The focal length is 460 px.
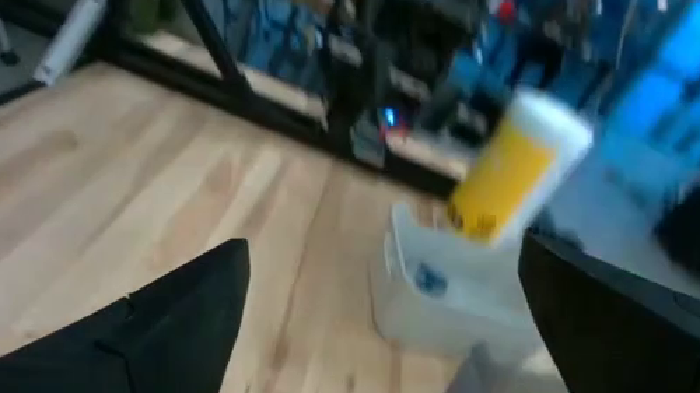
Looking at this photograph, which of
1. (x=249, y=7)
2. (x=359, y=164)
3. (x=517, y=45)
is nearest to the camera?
(x=359, y=164)

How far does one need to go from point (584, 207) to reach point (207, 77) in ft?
10.80

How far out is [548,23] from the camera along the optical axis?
3.85 m

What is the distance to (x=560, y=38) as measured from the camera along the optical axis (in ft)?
12.76

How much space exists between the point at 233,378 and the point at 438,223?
0.39 metres

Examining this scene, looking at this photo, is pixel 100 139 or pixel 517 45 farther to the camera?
pixel 517 45

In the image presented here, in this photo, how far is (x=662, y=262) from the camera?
10.245ft

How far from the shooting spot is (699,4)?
3.73m

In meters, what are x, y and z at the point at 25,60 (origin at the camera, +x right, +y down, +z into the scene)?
(-1.423, -0.595, 1.976)

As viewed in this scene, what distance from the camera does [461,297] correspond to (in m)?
0.55

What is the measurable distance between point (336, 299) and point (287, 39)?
2.60 m

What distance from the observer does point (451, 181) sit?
29.72 inches

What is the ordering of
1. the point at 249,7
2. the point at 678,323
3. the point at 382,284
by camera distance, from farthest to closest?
the point at 249,7
the point at 382,284
the point at 678,323

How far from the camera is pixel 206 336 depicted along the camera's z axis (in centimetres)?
8.2

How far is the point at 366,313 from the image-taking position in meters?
0.47

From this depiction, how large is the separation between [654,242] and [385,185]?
3488 millimetres

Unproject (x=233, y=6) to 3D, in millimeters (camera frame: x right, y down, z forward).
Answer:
(-425, -692, 1642)

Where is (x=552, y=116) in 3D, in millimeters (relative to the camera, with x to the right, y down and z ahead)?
(242, -96, 543)

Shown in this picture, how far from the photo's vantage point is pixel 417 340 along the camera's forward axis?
44.7cm

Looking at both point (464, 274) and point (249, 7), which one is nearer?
point (464, 274)

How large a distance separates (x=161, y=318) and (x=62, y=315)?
0.35m

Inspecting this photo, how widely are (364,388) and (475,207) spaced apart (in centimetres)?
29.1

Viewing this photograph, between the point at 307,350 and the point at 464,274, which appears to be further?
the point at 464,274
